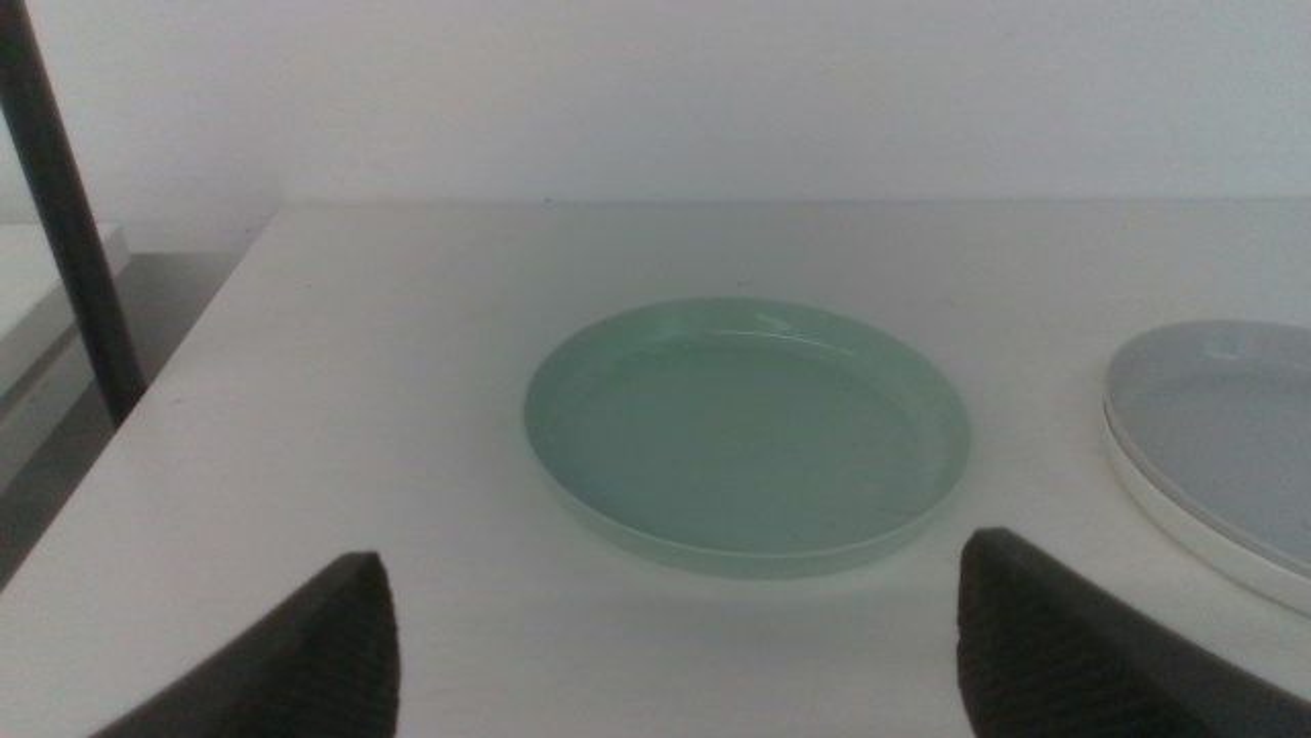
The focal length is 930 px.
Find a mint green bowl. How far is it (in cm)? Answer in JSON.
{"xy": [748, 427], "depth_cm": 41.1}
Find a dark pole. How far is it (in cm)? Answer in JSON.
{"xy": [66, 206], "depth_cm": 37.2}
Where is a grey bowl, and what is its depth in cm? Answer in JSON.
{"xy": [1230, 419], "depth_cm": 42.1}
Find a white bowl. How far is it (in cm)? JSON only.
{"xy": [1187, 538], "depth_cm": 34.6}
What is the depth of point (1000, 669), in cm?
10.7
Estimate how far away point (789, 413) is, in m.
0.421
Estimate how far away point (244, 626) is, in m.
0.311
